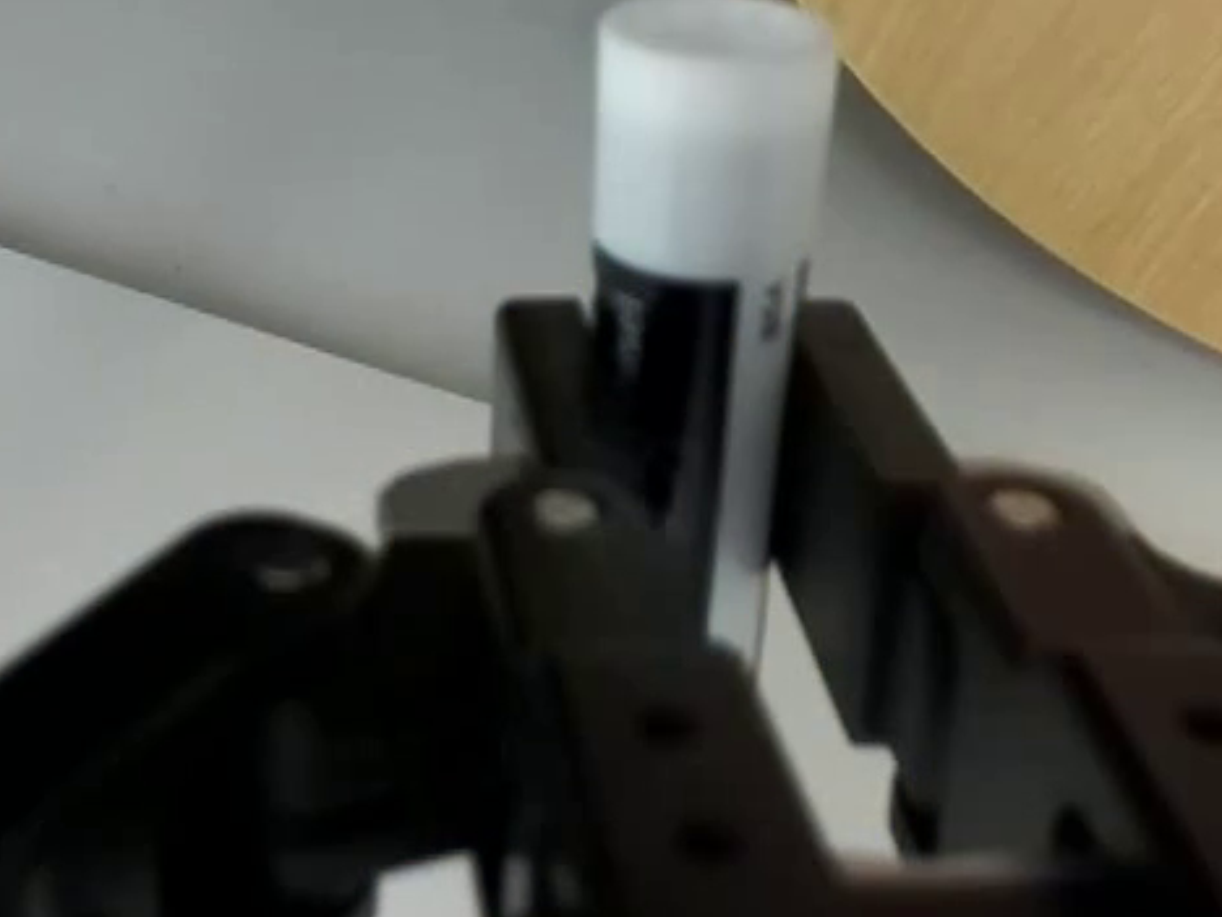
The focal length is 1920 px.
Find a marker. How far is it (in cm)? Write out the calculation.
Pixel: (711, 147)
Opposite edges: (593, 318), (791, 329)
Span in pixels = sqrt((791 - 593)^2 + (329 - 318)^2) = 198 px
Physical span ≈ 1.6 cm
Distance from the camera = focal length * physical span / span in pixels = 1920 * 1.6 / 198 = 15.5 cm
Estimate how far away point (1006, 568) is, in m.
0.120
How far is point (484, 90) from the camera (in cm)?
69.0
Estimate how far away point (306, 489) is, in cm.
50.4
